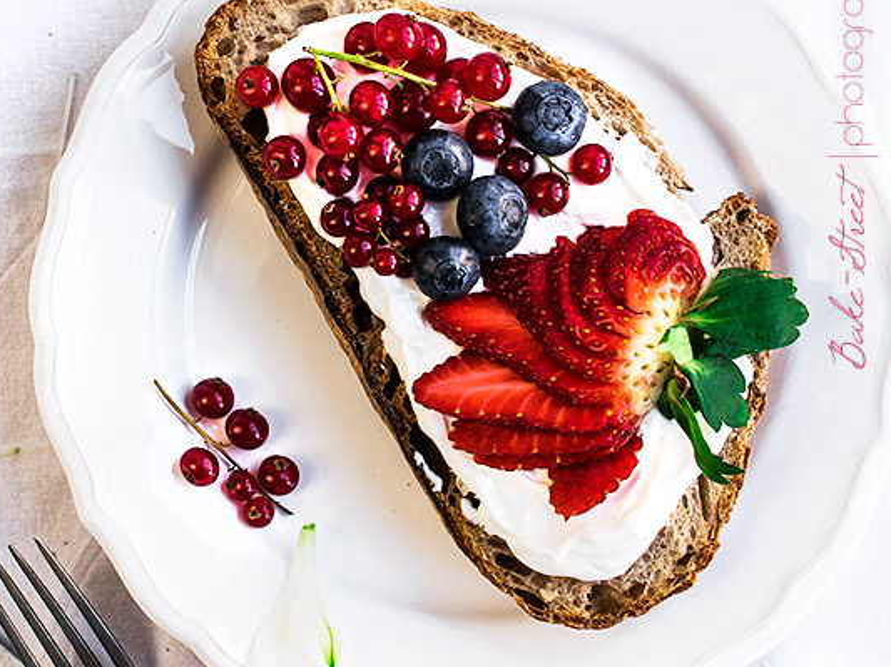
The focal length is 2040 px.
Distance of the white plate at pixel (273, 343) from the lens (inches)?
around 20 inches
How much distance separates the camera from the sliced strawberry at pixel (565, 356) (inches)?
around 18 inches
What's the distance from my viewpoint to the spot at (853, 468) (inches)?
around 19 inches
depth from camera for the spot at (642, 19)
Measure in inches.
around 20 inches
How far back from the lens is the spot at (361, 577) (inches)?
around 20 inches
